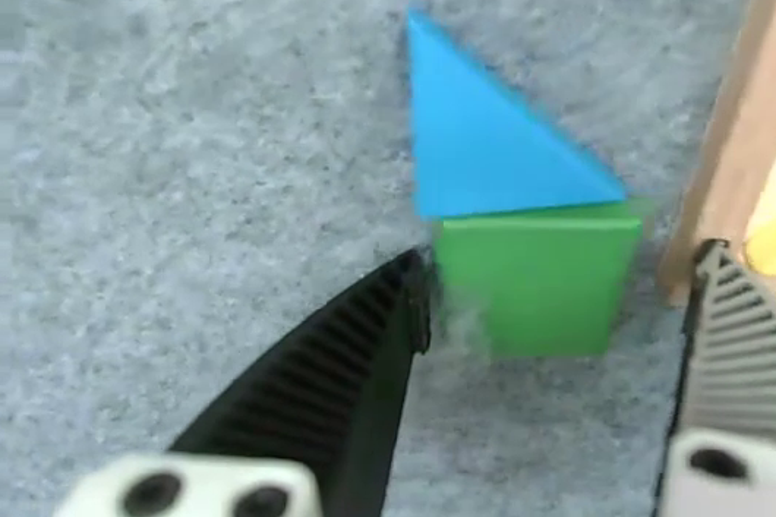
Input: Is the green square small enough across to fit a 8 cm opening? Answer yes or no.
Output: Yes
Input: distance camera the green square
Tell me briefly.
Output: Looks like 11.3 cm.
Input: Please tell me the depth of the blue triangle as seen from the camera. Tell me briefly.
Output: I'd estimate 9.9 cm.
